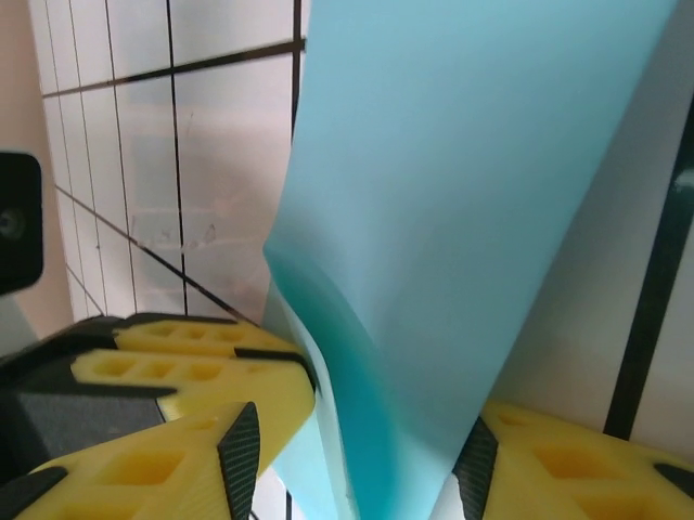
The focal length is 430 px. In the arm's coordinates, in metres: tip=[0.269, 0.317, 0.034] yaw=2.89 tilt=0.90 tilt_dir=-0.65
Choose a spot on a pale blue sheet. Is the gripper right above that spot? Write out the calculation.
Pale blue sheet: pixel (459, 119)
Where the gripper would land: (397, 403)
Error right in the image ≈ 0.012 m
Error up in the image ≈ 0.064 m
Image right, in the arm's axes = (cos(yaw), sin(yaw)) = (cos(2.89), sin(2.89)) = (-0.969, 0.249)
Image up, in the arm's axes = (-sin(yaw), cos(yaw)) = (-0.249, -0.969)
Move = error right × image right + error up × image up = 0.012 × (-0.969, 0.249) + 0.064 × (-0.249, -0.969) = (-0.028, -0.059) m
Target = tip + move = (0.269, 0.317) + (-0.028, -0.059) = (0.241, 0.258) m
Distance to move = √((-0.028)² + (-0.059)²) = 0.065 m
Lined up (within 0.02 m)? 0.065 ≥ 0.02, so no
